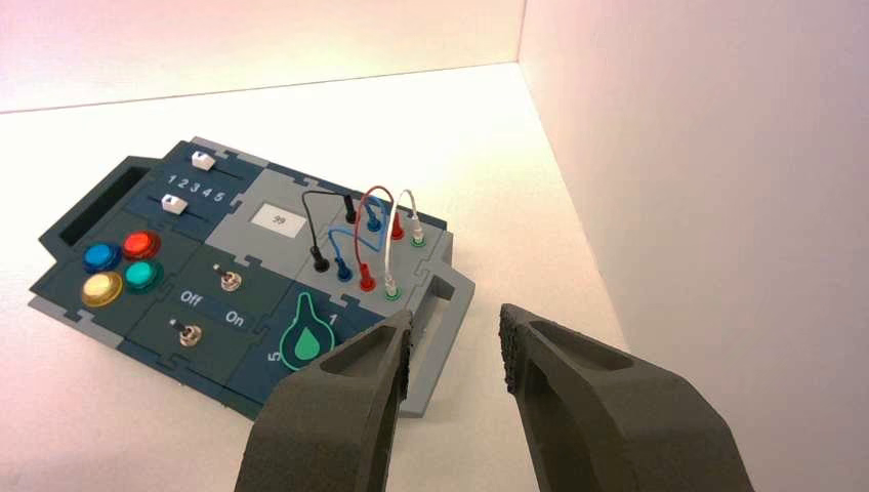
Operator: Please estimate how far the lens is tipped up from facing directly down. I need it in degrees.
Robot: 31
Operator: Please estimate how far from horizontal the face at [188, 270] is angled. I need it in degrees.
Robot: 1
